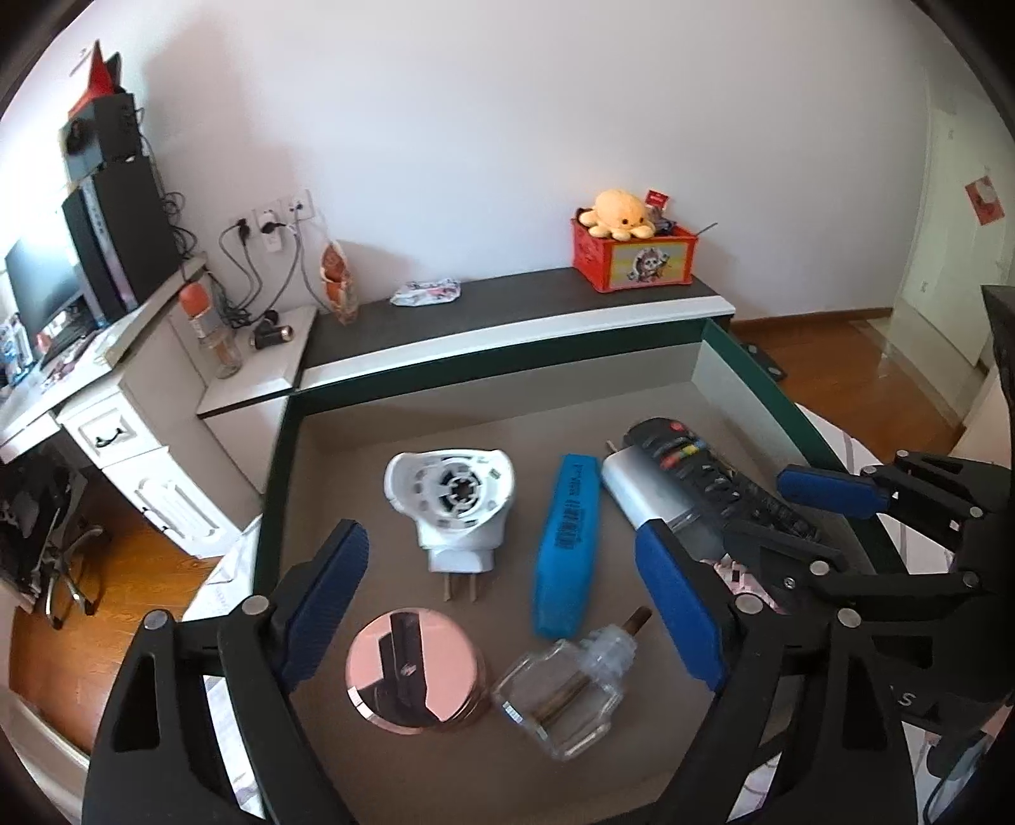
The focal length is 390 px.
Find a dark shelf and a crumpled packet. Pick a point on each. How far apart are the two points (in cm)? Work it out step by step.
Dark shelf: at (508, 305), depth ≈ 99.9 cm
Crumpled packet: at (425, 292), depth ≈ 104.8 cm
Difference in the image plane ≈ 23.7 cm
Depth difference = 104.8 - 99.9 = 4.9 cm
Total distance = √(difference in the image plane² + depth difference²) = √(23.7² + 4.9²) = 24.2 cm
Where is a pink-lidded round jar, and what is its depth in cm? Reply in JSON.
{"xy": [416, 673], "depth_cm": 10.5}
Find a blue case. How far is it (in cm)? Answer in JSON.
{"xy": [568, 546], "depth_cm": 17.3}
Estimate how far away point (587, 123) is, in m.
0.864
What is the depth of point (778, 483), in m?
0.154
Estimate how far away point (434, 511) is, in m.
0.169
